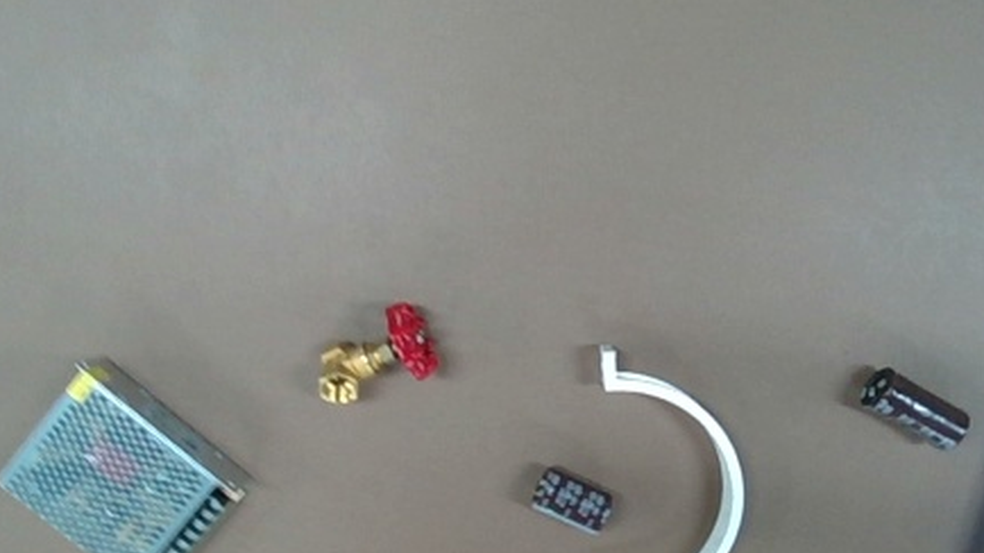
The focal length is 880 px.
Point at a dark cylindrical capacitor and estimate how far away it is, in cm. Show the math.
Position in the image: (887, 393)
Endpoints: (867, 381), (963, 437)
Span in pixels = √((963 - 867)² + (437 - 381)²) = 111 px
True span ≈ 6.9 cm
Distance = focal length · true span / span in pixels = 880 · 6.9 / 111 = 54.7 cm
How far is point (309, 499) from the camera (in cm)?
60.3
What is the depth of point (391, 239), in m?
0.569
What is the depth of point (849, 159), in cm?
55.5
